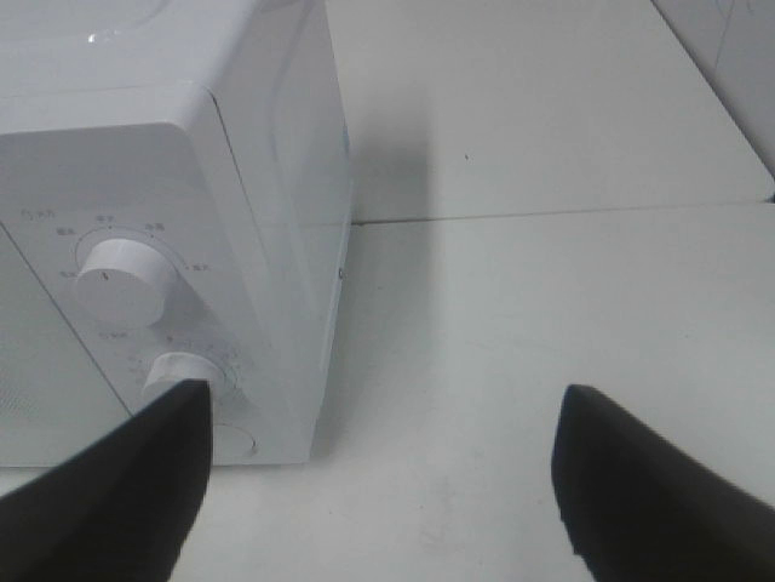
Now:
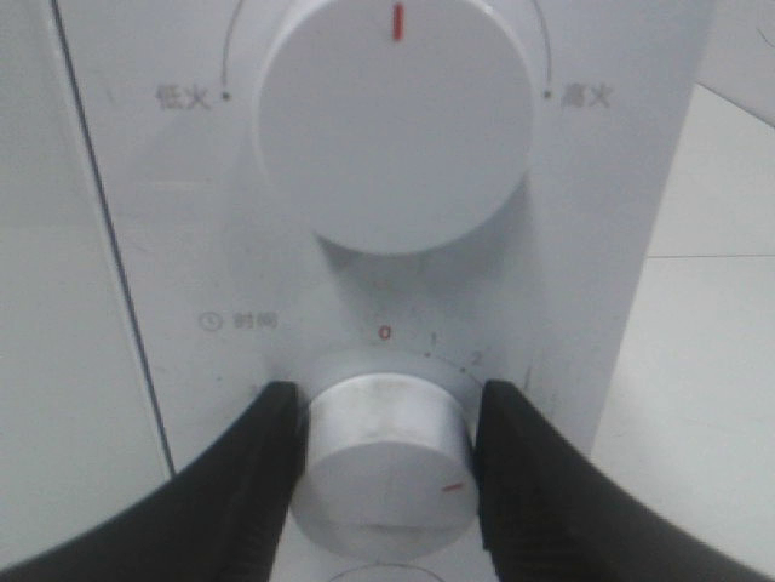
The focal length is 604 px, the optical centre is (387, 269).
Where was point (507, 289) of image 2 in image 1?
[209, 323]
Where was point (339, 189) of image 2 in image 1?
[111, 311]
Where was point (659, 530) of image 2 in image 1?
on the gripper
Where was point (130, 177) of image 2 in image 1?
[59, 296]
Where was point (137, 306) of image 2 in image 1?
[76, 332]
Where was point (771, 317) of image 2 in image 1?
[575, 261]
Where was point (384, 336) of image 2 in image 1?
[170, 340]
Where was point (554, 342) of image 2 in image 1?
[238, 339]
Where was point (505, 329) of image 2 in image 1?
[216, 336]
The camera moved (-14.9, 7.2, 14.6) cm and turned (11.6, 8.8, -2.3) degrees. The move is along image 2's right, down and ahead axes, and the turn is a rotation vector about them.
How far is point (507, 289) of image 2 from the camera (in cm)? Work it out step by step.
In image 1: (209, 323)
Lens distortion: small
Without the rotation = (209, 323) rotated by (-11.6, -8.8, 2.3) degrees = (88, 448)
Disparity in x = 88 − 507 = -419 px
Pixels from centre = 88 − 387 = -299 px
Depth = (focal length × move right − pixels from centre × move ahead) / disparity = (604 × (-14.9) − (-299) × 14.6) / (-419) = (-8999.6 − (-4365.4)) / (-419) = -4634.2 / (-419) = 11.1 cm
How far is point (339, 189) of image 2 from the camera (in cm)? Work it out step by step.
In image 1: (111, 311)
Lens distortion: small
Without the rotation = (111, 311) rotated by (-11.6, -8.8, 2.3) degrees = (-28, 433)
Disparity in x = -28 − 339 = -367 px
Pixels from centre = -28 − 387 = -415 px
Depth = (focal length × move right − pixels from centre × move ahead) / disparity = (604 × (-14.9) − (-415) × 14.6) / (-367) = (-8999.6 − (-6059)) / (-367) = -2940.6 / (-367) = 8.0 cm
